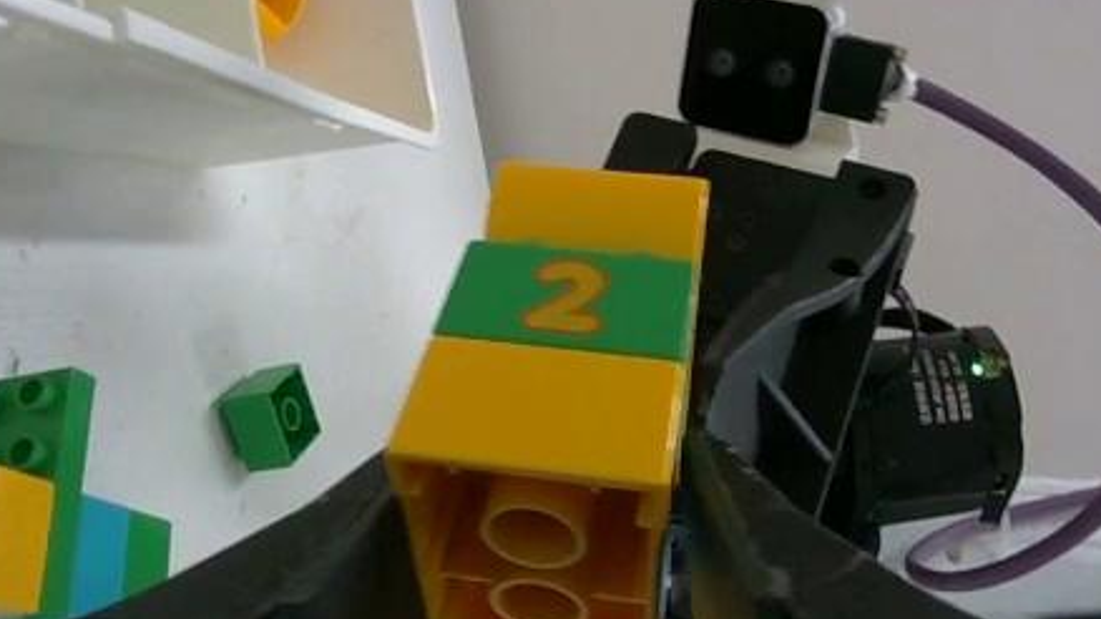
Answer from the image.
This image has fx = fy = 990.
The small green brick seen at (270, 416) less wide than 2 centimeters? (yes/no)
No
The small green brick seen at (270, 416) — depth, in cm? No need to be exact.
37
